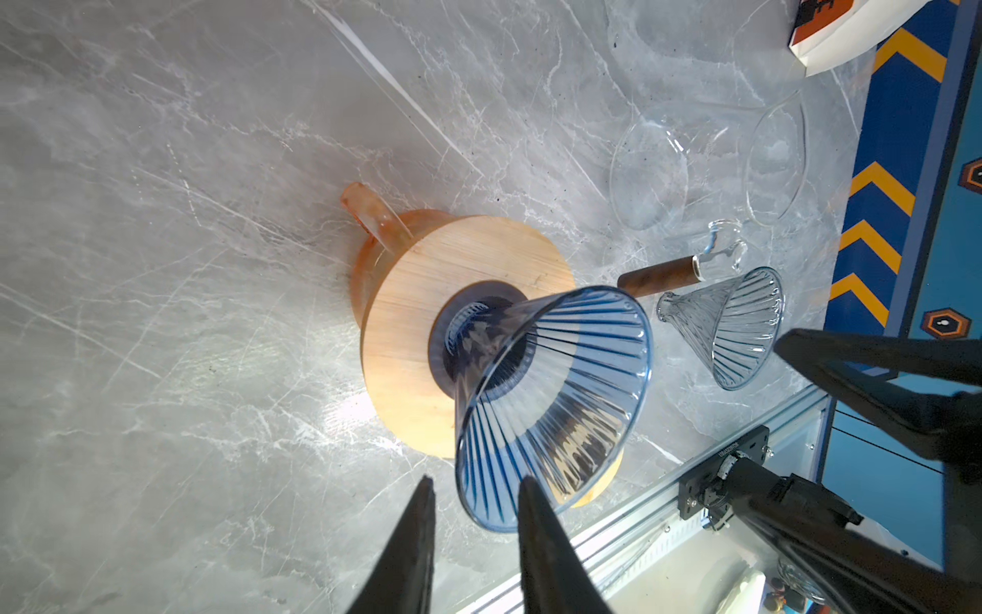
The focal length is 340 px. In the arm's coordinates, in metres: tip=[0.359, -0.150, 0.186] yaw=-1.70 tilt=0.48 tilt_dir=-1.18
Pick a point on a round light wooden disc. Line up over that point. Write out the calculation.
Round light wooden disc: pixel (425, 277)
Going straight down, the gripper lands at: (452, 459)
Error right in the image ≈ 0.009 m, ignoring height (the point only appears left of the landing spot because of the viewpoint)
Error up in the image ≈ 0.045 m
Image right, in the arm's axes = (cos(yaw), sin(yaw)) = (cos(-1.70), sin(-1.70)) = (-0.129, -0.992)
Image up, in the arm's axes = (-sin(yaw), cos(yaw)) = (0.992, -0.129)
Move = error right × image right + error up × image up = 0.009 × (-0.129, -0.992) + 0.045 × (0.992, -0.129) = (0.043, -0.015) m
New position = tip + move = (0.359, -0.150) + (0.043, -0.015) = (0.402, -0.165) m
Length of the move = √(0.043² + (-0.015)²) = 0.046 m
Lined up already (within 0.02 m)? 0.046 ≥ 0.02, so no
